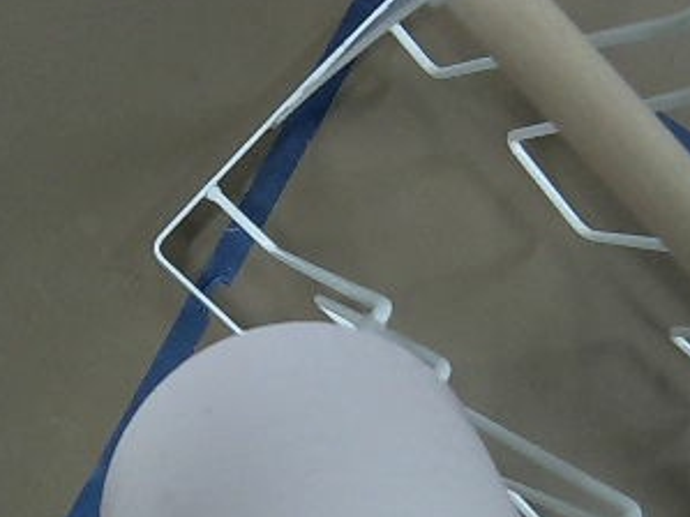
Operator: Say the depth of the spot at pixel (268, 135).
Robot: 0.345 m
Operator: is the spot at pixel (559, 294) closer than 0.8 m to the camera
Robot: yes
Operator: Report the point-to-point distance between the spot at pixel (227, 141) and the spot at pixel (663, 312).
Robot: 0.159 m
